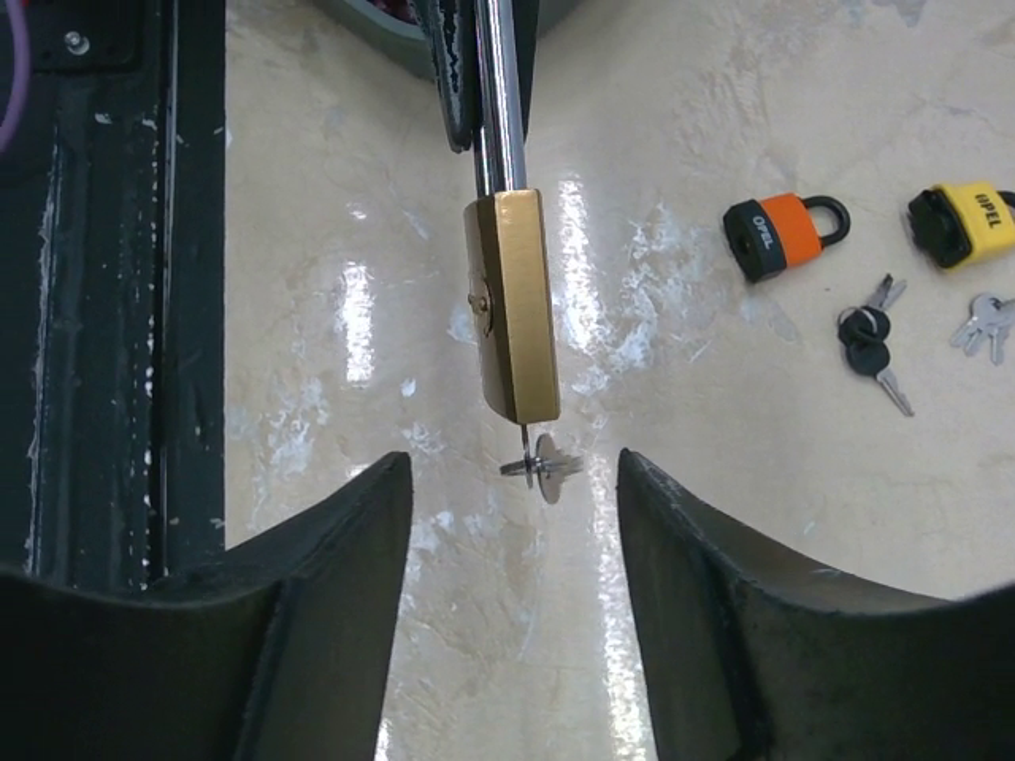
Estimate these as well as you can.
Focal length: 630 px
**Question:** Estimate the camera's range to the key at [868, 360]. (Unit: m)
**Answer:** 0.351

**Question:** Could you tell me how long the brass padlock at [505, 233] is in the real world (m)?
**Answer:** 0.045

**Question:** Grasp planning: width of the orange padlock at [773, 237] (m)?
**Answer:** 0.042

**Question:** What is the direct line distance between the key at [868, 360] and the yellow padlock at [963, 222] (m)?
**Answer:** 0.093

